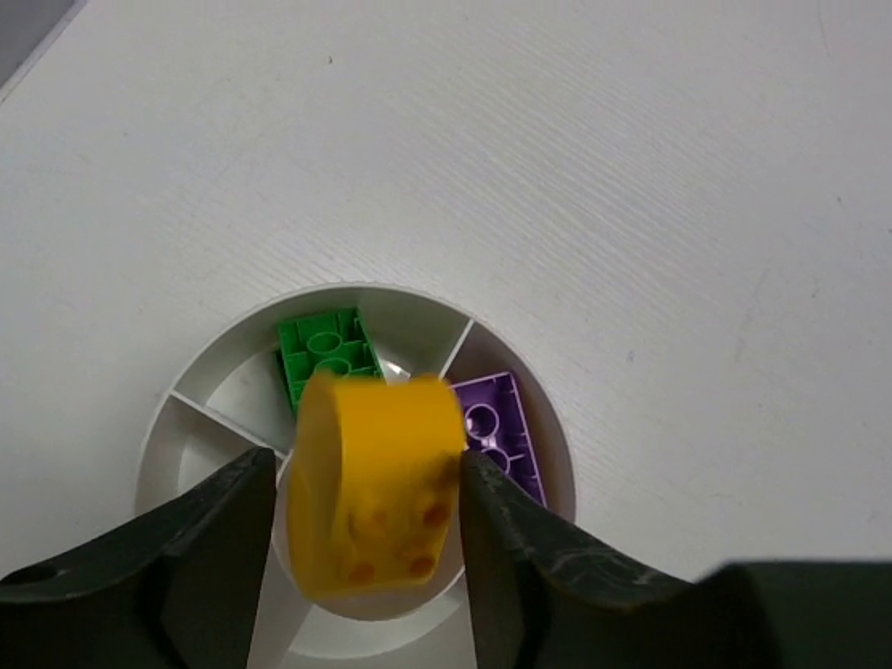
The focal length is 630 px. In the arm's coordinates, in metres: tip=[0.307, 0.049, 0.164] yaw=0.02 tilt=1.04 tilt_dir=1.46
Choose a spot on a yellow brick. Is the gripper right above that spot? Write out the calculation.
Yellow brick: pixel (371, 490)
Where the gripper would land: (364, 462)
Error right in the image ≈ -0.001 m
Error up in the image ≈ -0.007 m
Image right, in the arm's axes = (cos(yaw), sin(yaw)) = (cos(0.02), sin(0.02)) = (1.000, 0.020)
Image up, in the arm's axes = (-sin(yaw), cos(yaw)) = (-0.020, 1.000)
Move = error right × image right + error up × image up = -0.001 × (1.000, 0.020) + (-0.007) × (-0.020, 1.000) = (-0.001, -0.007) m
Goal = tip + move = (0.307, 0.049) + (-0.001, -0.007) = (0.306, 0.042) m
Length of the move = √((-0.001)² + (-0.007)²) = 0.007 m
Lined up (within 0.02 m)? 0.007 < 0.02, so yes
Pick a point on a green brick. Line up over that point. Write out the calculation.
Green brick: pixel (323, 352)
Where the gripper would land: (364, 462)
Error right in the image ≈ -0.003 m
Error up in the image ≈ 0.040 m
Image right, in the arm's axes = (cos(yaw), sin(yaw)) = (cos(0.02), sin(0.02)) = (1.000, 0.020)
Image up, in the arm's axes = (-sin(yaw), cos(yaw)) = (-0.020, 1.000)
Move = error right × image right + error up × image up = -0.003 × (1.000, 0.020) + 0.040 × (-0.020, 1.000) = (-0.004, 0.040) m
Goal = tip + move = (0.307, 0.049) + (-0.004, 0.040) = (0.303, 0.089) m
Length of the move = √((-0.004)² + 0.040²) = 0.040 m
Lined up already (within 0.02 m)? 0.040 ≥ 0.02, so no
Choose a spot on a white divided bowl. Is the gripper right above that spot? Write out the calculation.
White divided bowl: pixel (177, 421)
Where the gripper would land: (364, 462)
Error right in the image ≈ -0.052 m
Error up in the image ≈ 0.015 m
Image right, in the arm's axes = (cos(yaw), sin(yaw)) = (cos(0.02), sin(0.02)) = (1.000, 0.020)
Image up, in the arm's axes = (-sin(yaw), cos(yaw)) = (-0.020, 1.000)
Move = error right × image right + error up × image up = -0.052 × (1.000, 0.020) + 0.015 × (-0.020, 1.000) = (-0.052, 0.014) m
Goal = tip + move = (0.307, 0.049) + (-0.052, 0.014) = (0.255, 0.063) m
Length of the move = √((-0.052)² + 0.014²) = 0.054 m
Lined up (within 0.02 m)? 0.054 ≥ 0.02, so no
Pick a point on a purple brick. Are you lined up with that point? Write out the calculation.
Purple brick: pixel (499, 424)
Where the gripper would land: (364, 462)
Error right in the image ≈ 0.062 m
Error up in the image ≈ 0.016 m
Image right, in the arm's axes = (cos(yaw), sin(yaw)) = (cos(0.02), sin(0.02)) = (1.000, 0.020)
Image up, in the arm's axes = (-sin(yaw), cos(yaw)) = (-0.020, 1.000)
Move = error right × image right + error up × image up = 0.062 × (1.000, 0.020) + 0.016 × (-0.020, 1.000) = (0.062, 0.017) m
Goal = tip + move = (0.307, 0.049) + (0.062, 0.017) = (0.369, 0.066) m
Length of the move = √(0.062² + 0.017²) = 0.064 m
Lined up (within 0.02 m)? 0.064 ≥ 0.02, so no
